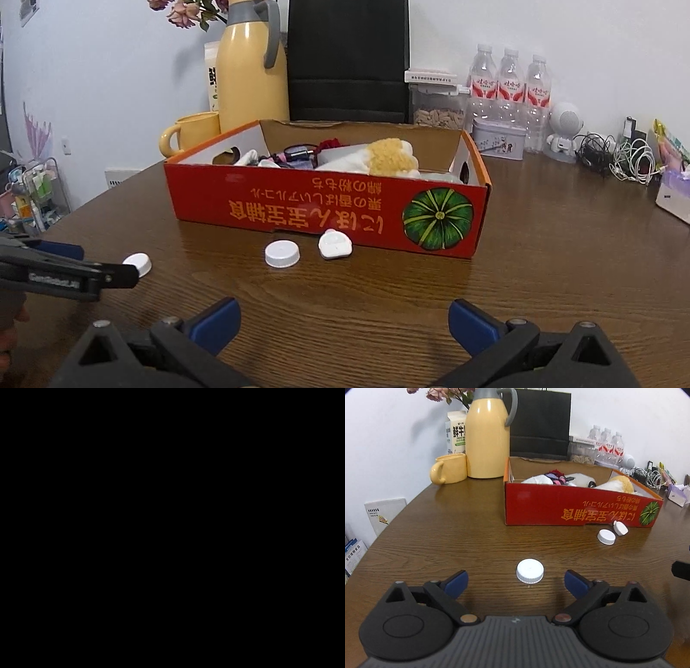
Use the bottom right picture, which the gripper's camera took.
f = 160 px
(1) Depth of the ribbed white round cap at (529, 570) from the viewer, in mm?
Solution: 169
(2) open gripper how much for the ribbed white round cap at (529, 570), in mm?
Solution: 29
